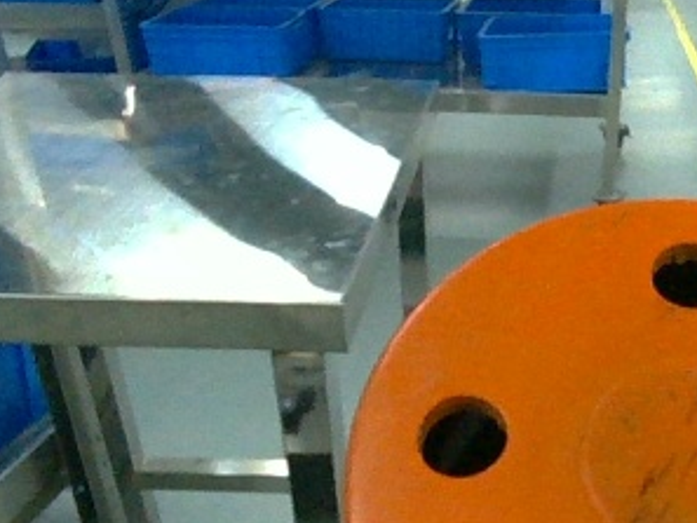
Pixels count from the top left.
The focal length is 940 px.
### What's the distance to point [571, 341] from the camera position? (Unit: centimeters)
6.5 cm

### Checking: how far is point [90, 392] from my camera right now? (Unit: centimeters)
142.9 cm

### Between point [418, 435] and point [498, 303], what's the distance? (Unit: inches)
0.4 in

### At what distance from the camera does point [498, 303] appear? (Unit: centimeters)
6.7 cm

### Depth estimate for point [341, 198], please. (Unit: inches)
33.2 in

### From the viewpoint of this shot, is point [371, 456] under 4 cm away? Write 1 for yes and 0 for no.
0

